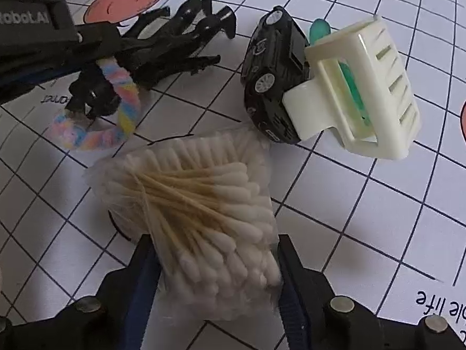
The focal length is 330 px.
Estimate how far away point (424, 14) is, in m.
0.173
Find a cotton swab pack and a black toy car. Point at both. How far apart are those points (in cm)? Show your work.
Cotton swab pack: pixel (198, 194), depth ≈ 11.7 cm
Black toy car: pixel (274, 67), depth ≈ 12.5 cm
Difference across the image ≈ 5.8 cm
Depth difference = 12.5 - 11.7 = 0.8 cm
Distance = √(difference across the image² + depth difference²) = √(5.8² + 0.8²) = 5.9 cm
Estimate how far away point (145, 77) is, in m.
0.174
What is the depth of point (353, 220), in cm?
12.6
